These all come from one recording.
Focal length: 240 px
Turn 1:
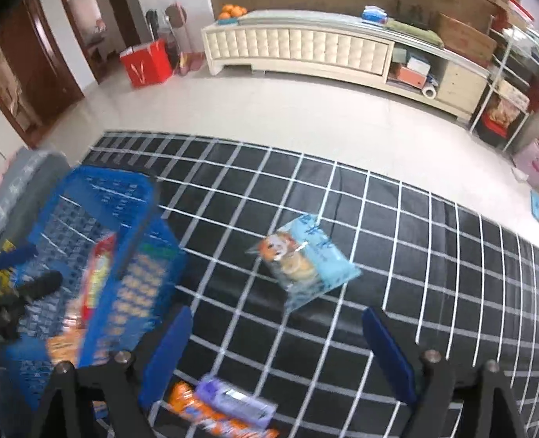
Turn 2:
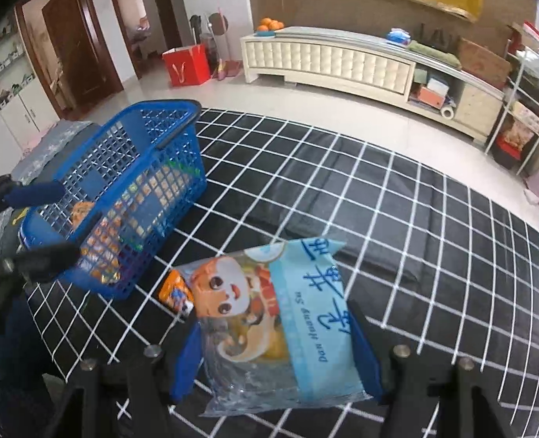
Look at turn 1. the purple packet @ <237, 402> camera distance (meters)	0.18
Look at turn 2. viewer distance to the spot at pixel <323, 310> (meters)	0.10
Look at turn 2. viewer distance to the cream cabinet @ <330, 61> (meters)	1.24
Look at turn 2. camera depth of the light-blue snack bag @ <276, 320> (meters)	0.09
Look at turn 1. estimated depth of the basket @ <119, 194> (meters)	0.24
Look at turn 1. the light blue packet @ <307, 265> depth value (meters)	0.23
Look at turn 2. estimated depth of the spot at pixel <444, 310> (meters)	0.21
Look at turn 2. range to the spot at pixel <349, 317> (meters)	0.09
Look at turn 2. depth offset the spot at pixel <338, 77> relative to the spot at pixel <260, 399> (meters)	1.22
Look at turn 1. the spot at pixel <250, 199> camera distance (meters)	0.32
